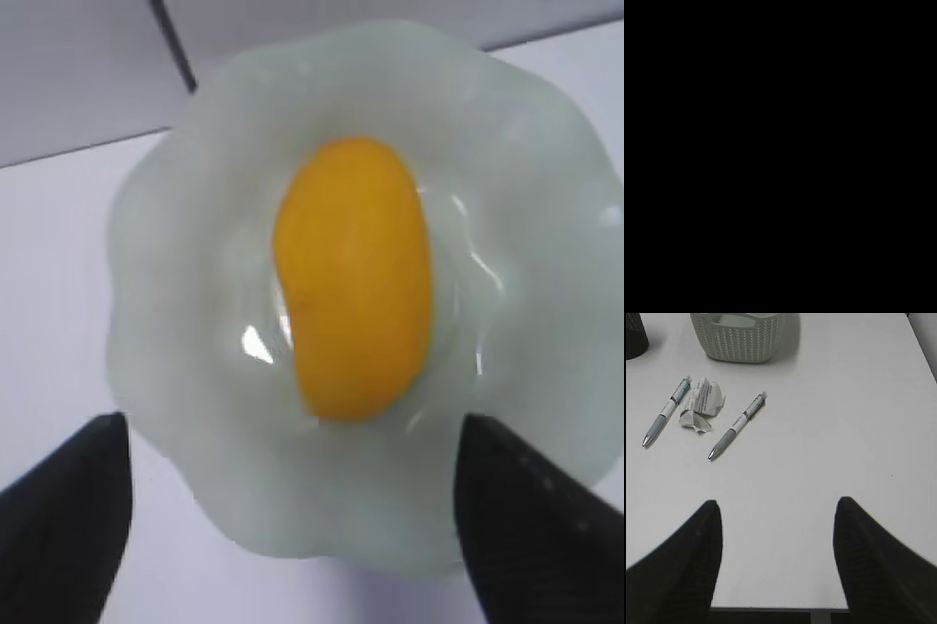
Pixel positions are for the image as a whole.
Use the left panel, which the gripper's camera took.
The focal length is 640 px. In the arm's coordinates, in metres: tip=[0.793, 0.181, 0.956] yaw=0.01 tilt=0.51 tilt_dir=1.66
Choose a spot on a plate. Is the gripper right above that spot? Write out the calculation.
Plate: pixel (538, 236)
Spot straight below the gripper: (299, 413)
Gap right in the picture ≈ 0.100 m
Gap up in the picture ≈ 0.076 m
Picture right, in the arm's axes = (cos(yaw), sin(yaw)) = (cos(0.01), sin(0.01)) = (1.000, 0.010)
Picture up, in the arm's axes = (-sin(yaw), cos(yaw)) = (-0.010, 1.000)
Move = gap right × picture right + gap up × picture up = 0.100 × (1.000, 0.010) + 0.076 × (-0.010, 1.000) = (0.099, 0.077) m
Goal = tip + move = (0.793, 0.181) + (0.099, 0.077) = (0.892, 0.258) m
Length of the move = √(0.099² + 0.077²) = 0.125 m
Lined up (within 0.02 m)? 0.125 ≥ 0.02, so no
